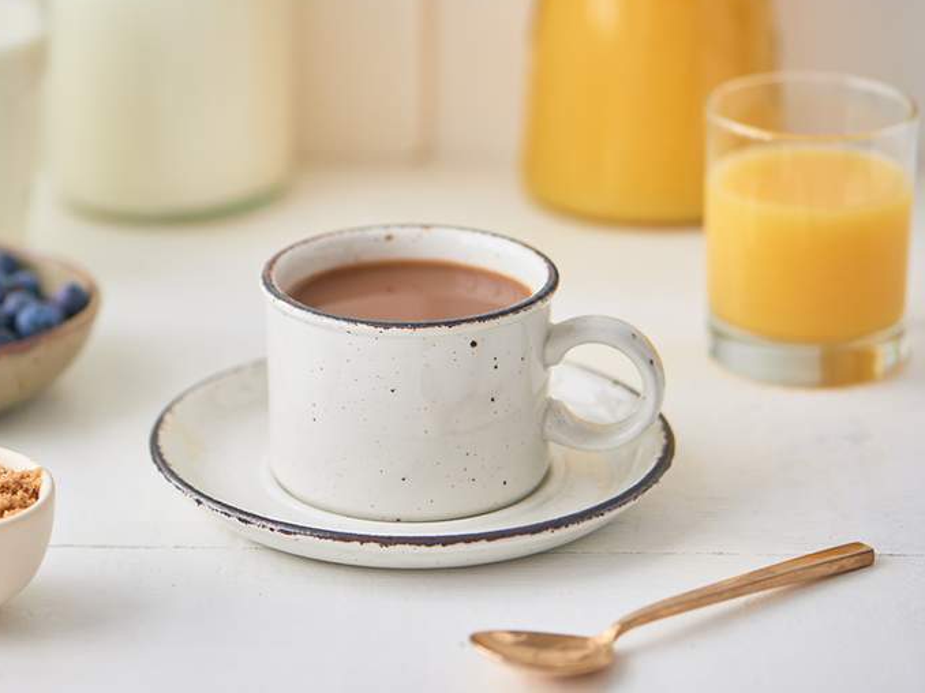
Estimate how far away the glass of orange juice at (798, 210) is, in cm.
90.8
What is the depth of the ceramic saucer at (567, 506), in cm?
80.0
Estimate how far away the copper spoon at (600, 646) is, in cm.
73.2
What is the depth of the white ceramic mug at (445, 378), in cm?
77.8
